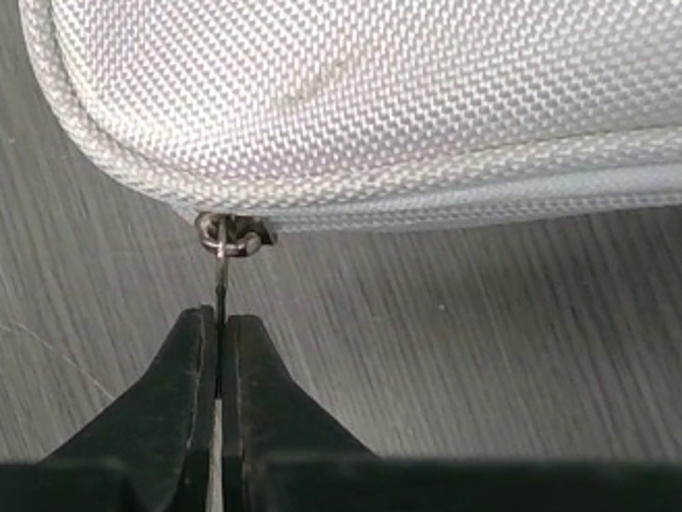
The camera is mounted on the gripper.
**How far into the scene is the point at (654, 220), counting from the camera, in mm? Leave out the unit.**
208

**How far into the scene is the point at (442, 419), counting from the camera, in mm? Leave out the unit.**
225

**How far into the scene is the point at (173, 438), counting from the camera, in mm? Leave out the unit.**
87

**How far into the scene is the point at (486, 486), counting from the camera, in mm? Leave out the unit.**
36

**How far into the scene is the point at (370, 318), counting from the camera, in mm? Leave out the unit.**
226

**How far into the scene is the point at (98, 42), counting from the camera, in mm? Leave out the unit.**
124

